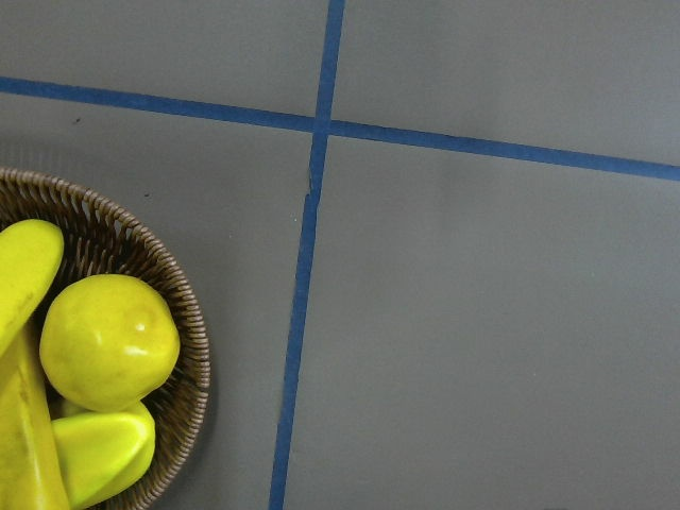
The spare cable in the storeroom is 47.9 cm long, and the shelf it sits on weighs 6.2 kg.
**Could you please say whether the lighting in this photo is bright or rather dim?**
Rather dim

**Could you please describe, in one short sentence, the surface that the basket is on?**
It is a plain grey surface marked with crossing blue lines that look like tape.

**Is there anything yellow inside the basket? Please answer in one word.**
Yes

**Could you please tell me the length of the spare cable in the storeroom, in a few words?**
47.9 cm

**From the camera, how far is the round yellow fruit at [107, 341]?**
25.6 centimetres

